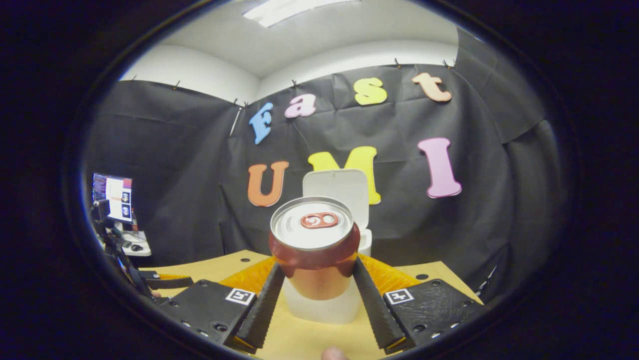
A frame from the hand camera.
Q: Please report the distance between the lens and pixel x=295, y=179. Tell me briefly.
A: Pixel x=295, y=179 lies at roughly 0.853 m from the camera.
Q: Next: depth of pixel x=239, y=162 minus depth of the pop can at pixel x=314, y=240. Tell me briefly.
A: Relative to the pop can at pixel x=314, y=240, pixel x=239, y=162 is further back by 0.948 m.
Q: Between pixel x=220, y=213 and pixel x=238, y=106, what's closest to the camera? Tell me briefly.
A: Of pixel x=220, y=213 and pixel x=238, y=106, the lower depth value goes to pixel x=220, y=213.
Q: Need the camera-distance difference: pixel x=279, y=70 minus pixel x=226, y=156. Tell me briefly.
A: Pixel x=279, y=70 sits deeper in the scene than pixel x=226, y=156, by 0.590 m.
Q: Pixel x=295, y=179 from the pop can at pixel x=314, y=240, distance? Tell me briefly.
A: Measured point to point, pixel x=295, y=179 and the pop can at pixel x=314, y=240 are 0.778 m apart.
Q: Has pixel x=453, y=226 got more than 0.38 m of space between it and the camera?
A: Yes.
